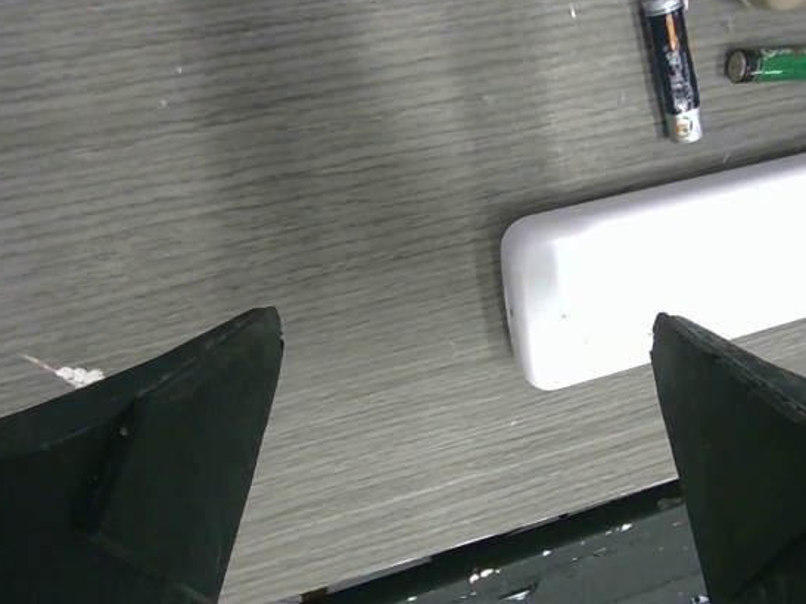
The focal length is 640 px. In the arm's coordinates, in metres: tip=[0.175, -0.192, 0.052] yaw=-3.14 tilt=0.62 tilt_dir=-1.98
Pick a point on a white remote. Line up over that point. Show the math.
White remote: at (697, 258)
Spot straight below the gripper: (425, 272)
Error right in the picture ≈ 0.079 m
Error up in the picture ≈ 0.003 m
Picture right, in the arm's axes = (cos(yaw), sin(yaw)) = (cos(-3.14), sin(-3.14)) = (-1.000, -0.002)
Picture up, in the arm's axes = (-sin(yaw), cos(yaw)) = (0.002, -1.000)
Move = error right · picture right + error up · picture up = 0.079 · (-1.000, -0.002) + 0.003 · (0.002, -1.000) = (-0.079, -0.003) m
New position = tip + move = (0.175, -0.192) + (-0.079, -0.003) = (0.096, -0.195) m
Distance to move = √((-0.079)² + (-0.003)²) = 0.079 m
Lined up before the move (within 0.02 m)? 0.079 ≥ 0.02, so no
